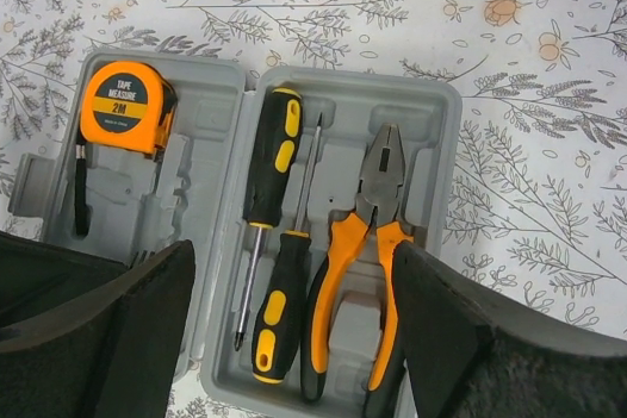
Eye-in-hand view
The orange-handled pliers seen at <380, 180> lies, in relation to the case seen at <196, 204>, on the right side of it in the image.
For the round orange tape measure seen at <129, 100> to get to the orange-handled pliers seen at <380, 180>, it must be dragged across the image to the right.
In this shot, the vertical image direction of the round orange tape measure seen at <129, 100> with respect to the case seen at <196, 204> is up.
